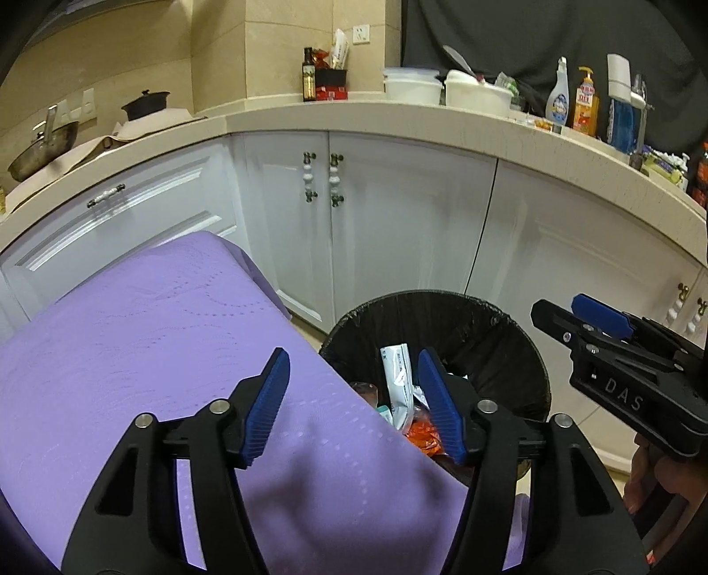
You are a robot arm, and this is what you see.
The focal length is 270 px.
Query: Which is nearest the camera out of the spot at (239, 413) and the spot at (353, 180)? Reply in plain English.
Result: I'd say the spot at (239, 413).
Query: The spot at (127, 243) or the spot at (484, 369): which one is nearer the camera? Reply in plain English.
Result: Looks like the spot at (484, 369).
Query: Next, the distance between the spot at (353, 180) and the spot at (525, 185). A rough figure will do. Reply in plain English.
Result: 34 centimetres
Query: How far back from the lens is the spot at (525, 185)? A rough figure will do. Reply in plain English.
Result: Estimated at 34 centimetres.
Query: Does the spot at (295, 415) fall at a range of less than 10 centimetres from the camera?
Result: no
Query: How far apart are the spot at (295, 415) and the spot at (484, 369) in real space, point to point? A rough figure will do. Reply in plain English.
Result: About 32 centimetres apart.
Query: How far do you reckon the spot at (126, 352) is from the spot at (127, 243)? A rough figure will do. Reply in plain English.
Result: The distance is about 58 centimetres.
Query: please estimate depth for the spot at (126, 352)
A rough figure will do. Reply in plain English.
Result: 19 centimetres or so.
